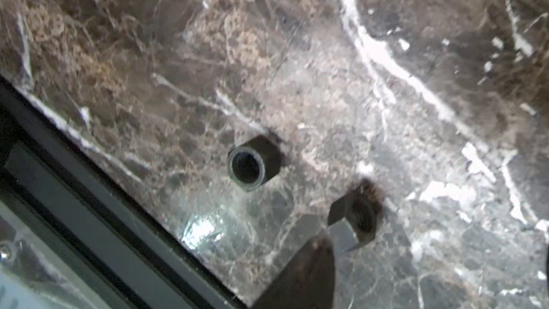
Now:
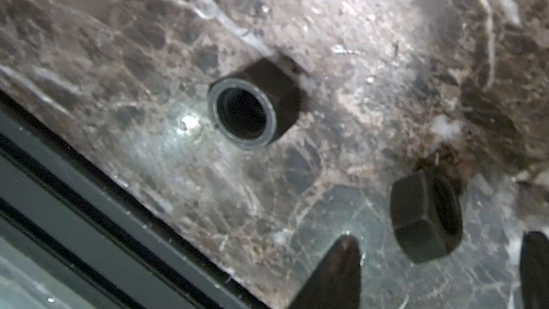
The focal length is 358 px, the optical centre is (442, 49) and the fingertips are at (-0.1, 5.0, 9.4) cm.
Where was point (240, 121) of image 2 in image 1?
[244, 173]
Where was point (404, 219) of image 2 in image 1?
[334, 221]
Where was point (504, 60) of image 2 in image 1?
[390, 124]
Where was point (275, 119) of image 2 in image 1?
[264, 169]
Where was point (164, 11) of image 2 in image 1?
[205, 112]
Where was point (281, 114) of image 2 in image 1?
[268, 166]
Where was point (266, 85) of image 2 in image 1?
[260, 149]
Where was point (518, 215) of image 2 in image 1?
[413, 224]
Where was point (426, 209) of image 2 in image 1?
[346, 212]
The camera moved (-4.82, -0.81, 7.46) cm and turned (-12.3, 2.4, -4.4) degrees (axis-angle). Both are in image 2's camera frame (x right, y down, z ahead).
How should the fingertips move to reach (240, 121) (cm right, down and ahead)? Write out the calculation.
Same point in image 1: (244, 173)
Lens distortion: small, but non-square pixels can throw off triangulation
Estimated depth ~ 10.1 cm
Right of the camera = (x - centre x) * depth / focal length = (240 - 442) * 10.1 / 358 = -5.7 cm
Down from the camera = (y - centre y) * depth / focal length = (121 - 49) * 10.1 / 358 = 2.0 cm
Offset = (right, down, depth) - fingertips = (-5.7, 2.0, 10.1) - (-0.1, 5.0, 9.4) = (-5.6, -3.0, 0.7) cm
Is that point where the fingertips would close? no
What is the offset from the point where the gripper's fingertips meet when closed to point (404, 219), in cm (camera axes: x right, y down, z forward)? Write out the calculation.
Same point in image 1: (334, 221)
Lens distortion: small
With the camera's turn undone = (334, 221) rotated by (12.3, -2.4, 4.4) degrees = (316, 127)
Disparity in y = 127 - 219 = -92 px
Pixels from centre = 127 - 49 = 78 px
Depth = (focal length * move down - pixels from centre * move ahead) / disparity = (358 * (-0.81) - 78 * 7.46) / (-92) = (-289.98 - 581.88) / (-92) = -871.86 / (-92) = 9.5 cm
Right of the camera ~ -1.0 cm
Down from the camera ~ 4.2 cm
Offset = (right, down, depth) - fingertips = (-1.0, 4.2, 9.5) - (-0.1, 5.0, 9.4) = (-0.9, -0.8, 0.1) cm
Is that point where the fingertips would close? yes
